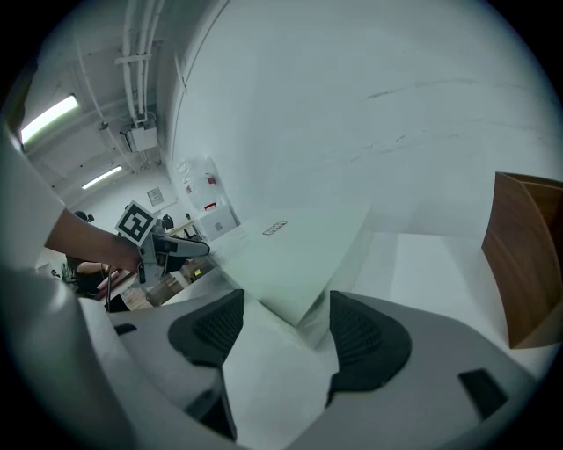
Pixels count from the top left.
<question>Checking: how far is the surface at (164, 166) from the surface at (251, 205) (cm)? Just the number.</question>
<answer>557.3</answer>
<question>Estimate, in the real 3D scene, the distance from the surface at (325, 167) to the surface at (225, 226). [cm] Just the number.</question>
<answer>95.9</answer>
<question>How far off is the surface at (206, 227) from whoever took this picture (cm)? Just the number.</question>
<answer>99.6</answer>
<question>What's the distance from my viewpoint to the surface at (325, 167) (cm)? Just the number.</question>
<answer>44.3</answer>
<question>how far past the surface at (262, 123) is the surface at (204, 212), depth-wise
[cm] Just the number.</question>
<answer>52.0</answer>
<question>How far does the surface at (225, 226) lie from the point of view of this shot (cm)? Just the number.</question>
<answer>111.6</answer>
